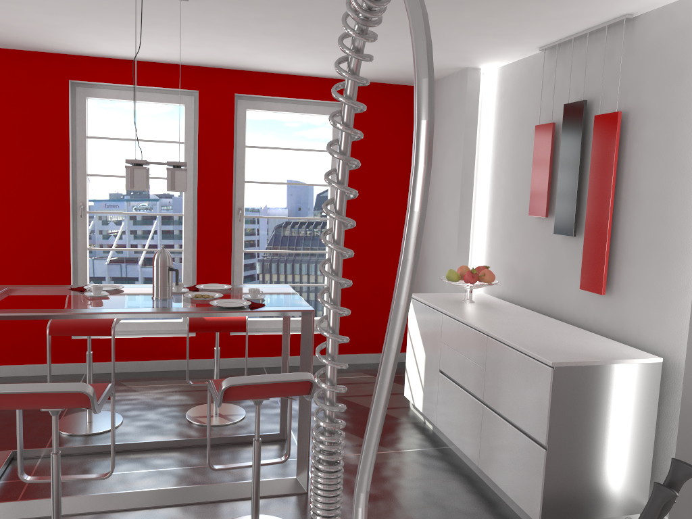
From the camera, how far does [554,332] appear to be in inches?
131

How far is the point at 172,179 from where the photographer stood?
3.07 m

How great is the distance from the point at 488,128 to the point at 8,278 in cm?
401

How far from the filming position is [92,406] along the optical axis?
2293mm

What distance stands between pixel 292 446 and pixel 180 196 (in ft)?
8.16

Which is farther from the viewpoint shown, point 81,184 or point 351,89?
point 81,184

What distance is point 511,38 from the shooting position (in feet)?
12.3

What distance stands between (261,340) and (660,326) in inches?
133

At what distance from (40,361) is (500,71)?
172 inches

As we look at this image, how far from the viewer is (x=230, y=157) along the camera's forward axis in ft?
16.9

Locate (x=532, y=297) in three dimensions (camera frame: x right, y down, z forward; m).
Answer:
(1.27, 0.26, 4.10)

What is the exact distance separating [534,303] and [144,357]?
3.26 m

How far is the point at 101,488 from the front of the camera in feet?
10.4

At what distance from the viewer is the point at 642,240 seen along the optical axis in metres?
3.12

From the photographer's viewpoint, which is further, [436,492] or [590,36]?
[590,36]

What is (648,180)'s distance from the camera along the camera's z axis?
3.08 meters

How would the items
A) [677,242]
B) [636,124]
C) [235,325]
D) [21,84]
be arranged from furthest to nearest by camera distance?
[21,84] > [235,325] > [636,124] > [677,242]

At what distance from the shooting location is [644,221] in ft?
10.2

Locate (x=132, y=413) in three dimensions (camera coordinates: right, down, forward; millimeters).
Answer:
(-1503, 1084, 4225)

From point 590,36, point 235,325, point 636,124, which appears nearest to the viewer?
point 636,124

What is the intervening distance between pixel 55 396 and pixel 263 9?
2.28 meters

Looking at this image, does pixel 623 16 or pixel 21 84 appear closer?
pixel 623 16

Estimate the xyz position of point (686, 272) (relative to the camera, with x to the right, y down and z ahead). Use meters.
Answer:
(1.61, 0.06, 2.84)
